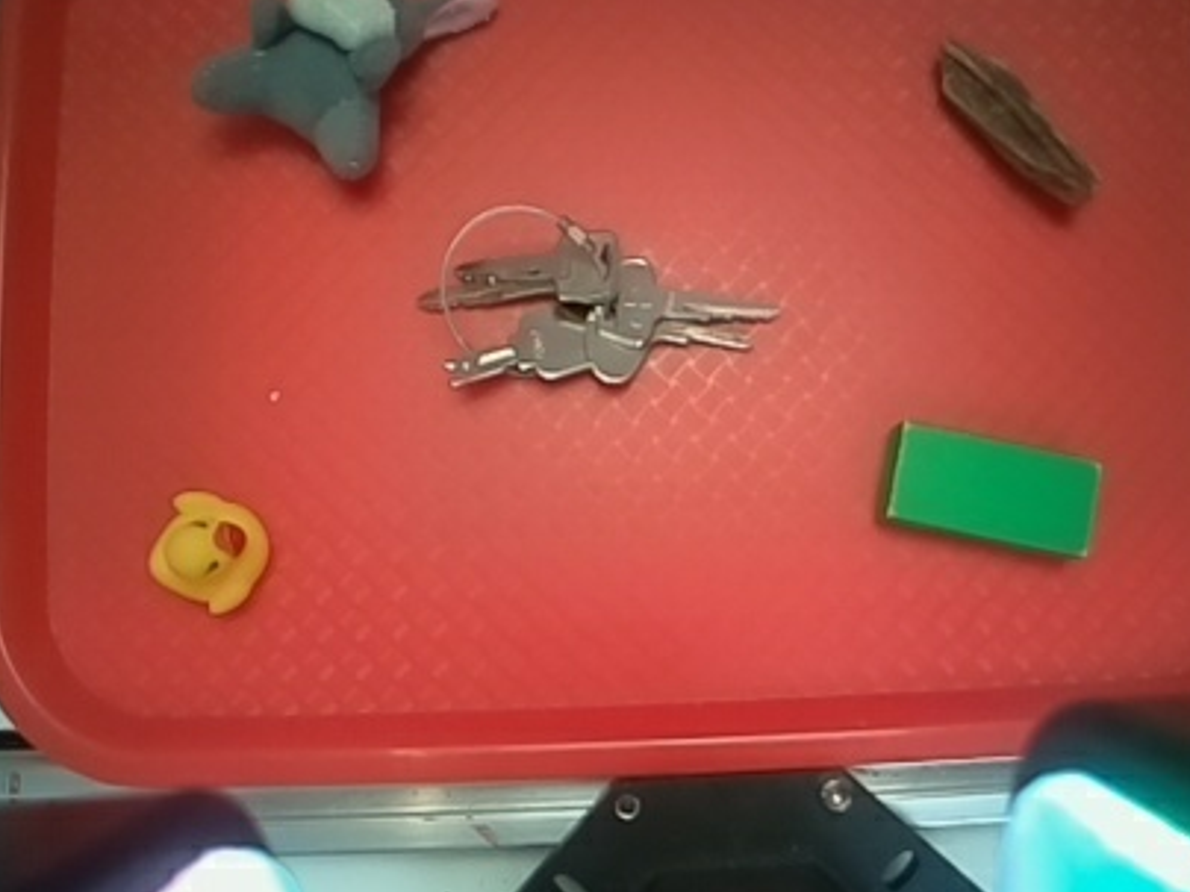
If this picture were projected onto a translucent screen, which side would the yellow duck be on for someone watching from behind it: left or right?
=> right
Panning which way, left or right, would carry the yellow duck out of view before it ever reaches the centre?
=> right
